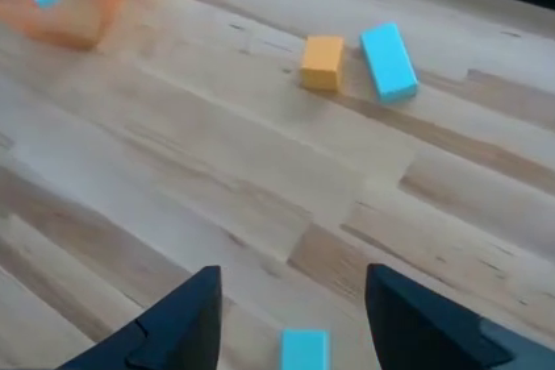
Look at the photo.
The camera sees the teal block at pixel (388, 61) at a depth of 336 millimetres.
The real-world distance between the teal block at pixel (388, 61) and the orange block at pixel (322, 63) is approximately 53 millimetres.
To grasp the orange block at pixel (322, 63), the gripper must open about 33 millimetres.
